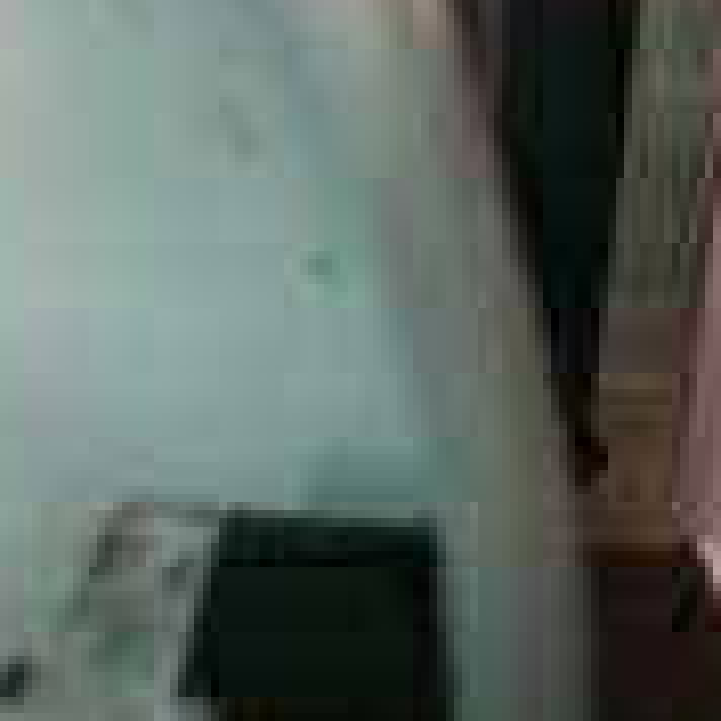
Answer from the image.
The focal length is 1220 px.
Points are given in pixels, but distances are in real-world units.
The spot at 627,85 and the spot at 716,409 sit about 8.0 cm from each other.
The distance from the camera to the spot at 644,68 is 15.3 cm.
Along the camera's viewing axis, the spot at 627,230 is 15.8 cm out.
